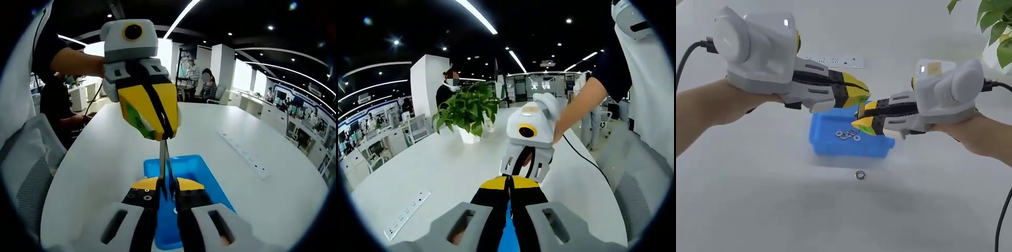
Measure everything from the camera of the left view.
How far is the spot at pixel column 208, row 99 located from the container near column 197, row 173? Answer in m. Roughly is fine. 2.06m.
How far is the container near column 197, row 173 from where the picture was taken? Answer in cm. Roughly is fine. 22cm.
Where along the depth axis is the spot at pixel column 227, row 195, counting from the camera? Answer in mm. 184mm.
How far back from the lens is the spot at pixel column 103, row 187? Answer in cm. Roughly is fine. 18cm.
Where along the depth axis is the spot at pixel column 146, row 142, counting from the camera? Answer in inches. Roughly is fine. 14in.
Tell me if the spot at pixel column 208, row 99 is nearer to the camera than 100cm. No.
